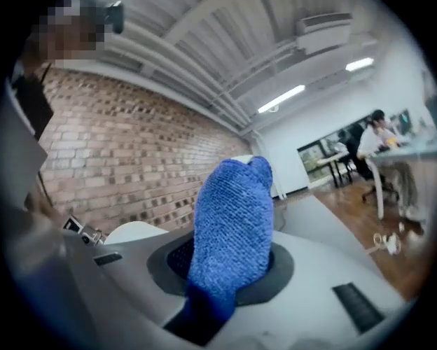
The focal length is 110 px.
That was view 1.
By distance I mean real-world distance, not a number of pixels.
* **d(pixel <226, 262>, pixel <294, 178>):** 3877 millimetres
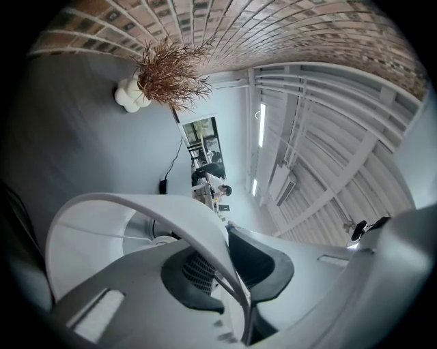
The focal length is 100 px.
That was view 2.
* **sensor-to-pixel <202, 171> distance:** 2376 millimetres
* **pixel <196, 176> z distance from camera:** 2275 millimetres
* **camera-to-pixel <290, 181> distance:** 2329 millimetres
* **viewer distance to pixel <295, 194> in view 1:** 3038 millimetres
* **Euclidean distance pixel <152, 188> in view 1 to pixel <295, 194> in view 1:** 3873 millimetres
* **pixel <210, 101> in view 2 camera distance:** 2948 millimetres
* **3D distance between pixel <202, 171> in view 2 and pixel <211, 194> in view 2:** 772 millimetres
